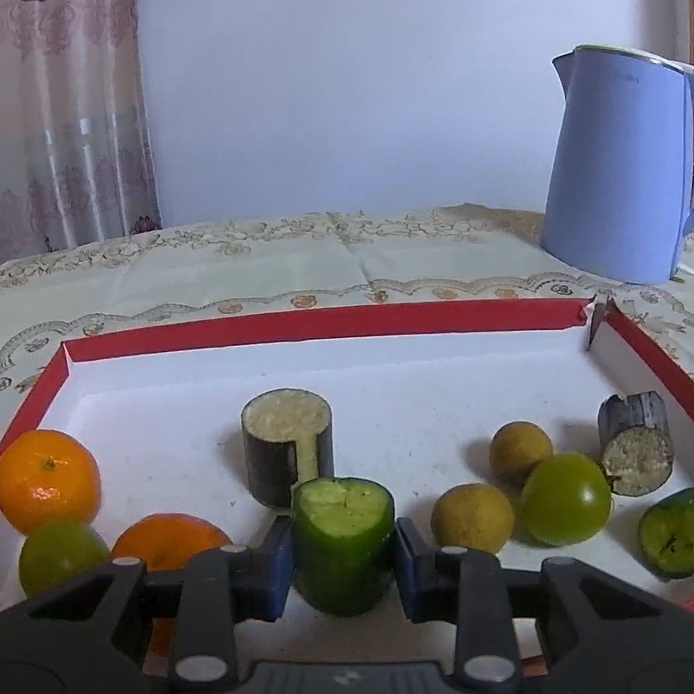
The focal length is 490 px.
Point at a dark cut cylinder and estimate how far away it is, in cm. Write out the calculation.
Location: (288, 447)
Endpoints: (244, 450), (332, 446)
Size in pixels = √((332 − 244)² + (450 − 446)²) = 88 px
Physical size ≈ 3.2 cm
Distance = focal length × physical size / size in pixels = 490 × 3.2 / 88 = 17.8 cm
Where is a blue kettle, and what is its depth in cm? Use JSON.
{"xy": [621, 212], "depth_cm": 38.3}
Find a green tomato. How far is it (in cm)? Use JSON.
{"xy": [566, 497], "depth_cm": 15.9}
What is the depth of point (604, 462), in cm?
18.8
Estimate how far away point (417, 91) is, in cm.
88.0
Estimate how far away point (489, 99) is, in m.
0.860
